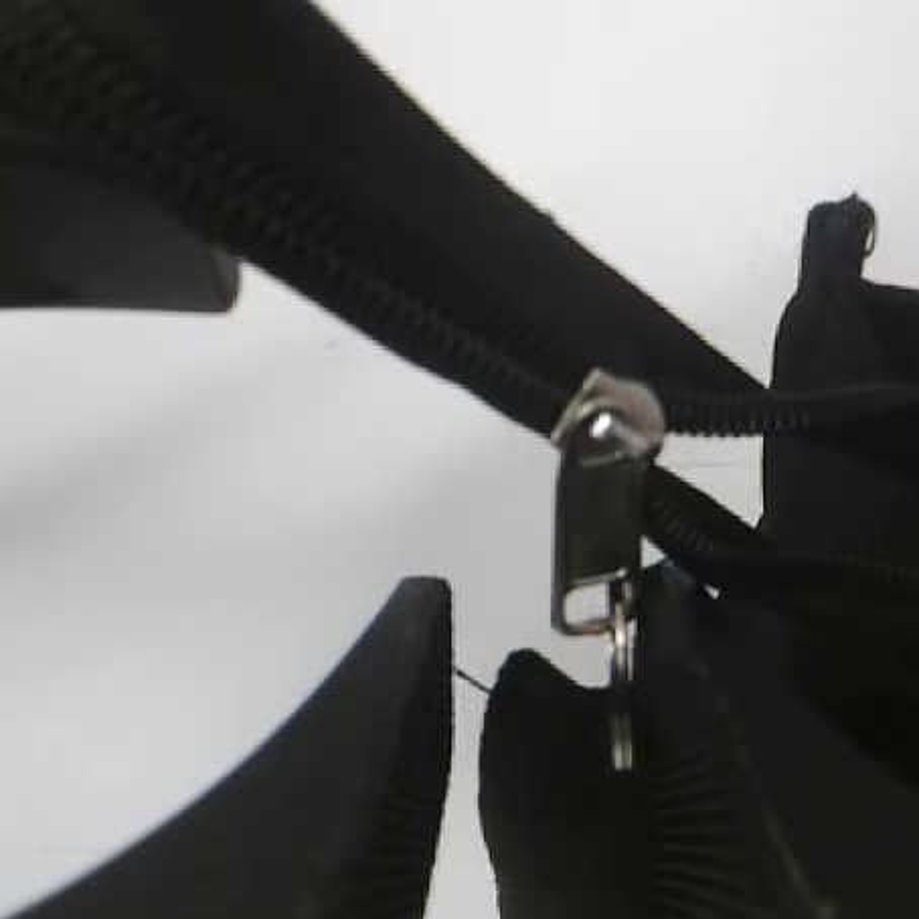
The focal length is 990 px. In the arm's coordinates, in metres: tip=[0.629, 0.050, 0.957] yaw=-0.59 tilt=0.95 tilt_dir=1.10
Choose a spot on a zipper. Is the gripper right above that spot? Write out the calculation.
Zipper: pixel (602, 509)
Going straight down, the gripper lands at: (631, 837)
Error right in the picture ≈ 0.009 m (measured parallel to the ground, though from here the point appears left of the landing spot)
Error up in the picture ≈ 0.010 m
Picture right, in the arm's axes = (cos(yaw), sin(yaw)) = (cos(-0.59), sin(-0.59)) = (0.831, -0.556)
Picture up, in the arm's axes = (-sin(yaw), cos(yaw)) = (0.556, 0.831)
Move = error right * picture right + error up * picture up = 0.009 * (0.831, -0.556) + 0.010 * (0.556, 0.831) = (0.013, 0.003) m
Goal = tip + move = (0.629, 0.050) + (0.013, 0.003) = (0.642, 0.053) m
Distance to move = sqrt(0.013^2 + 0.003^2) = 0.013 m
Lined up (within 0.02 m)? 0.013 < 0.02, so yes
